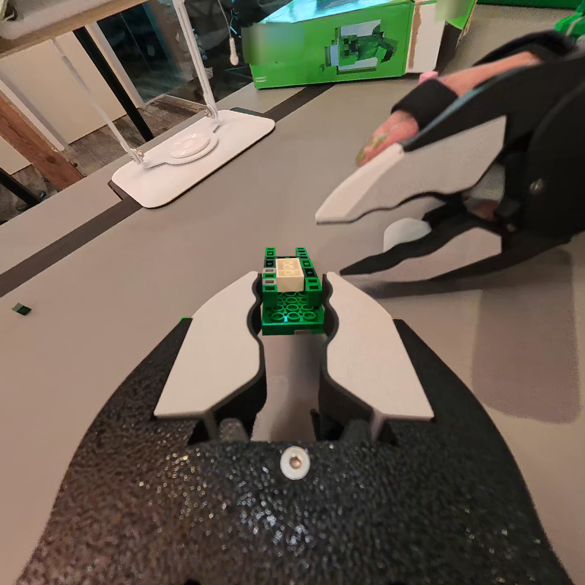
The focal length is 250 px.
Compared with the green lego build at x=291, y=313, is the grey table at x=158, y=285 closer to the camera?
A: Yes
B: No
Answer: B
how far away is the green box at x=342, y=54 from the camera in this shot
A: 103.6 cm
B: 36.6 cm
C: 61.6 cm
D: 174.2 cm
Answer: B
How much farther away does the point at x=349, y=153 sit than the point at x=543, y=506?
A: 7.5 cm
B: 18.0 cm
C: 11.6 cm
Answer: B
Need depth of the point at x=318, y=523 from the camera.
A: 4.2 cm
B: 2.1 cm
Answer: A
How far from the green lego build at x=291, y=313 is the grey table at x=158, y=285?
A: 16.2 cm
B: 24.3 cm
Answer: A
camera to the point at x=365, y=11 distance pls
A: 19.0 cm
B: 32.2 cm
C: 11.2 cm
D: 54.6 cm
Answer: B
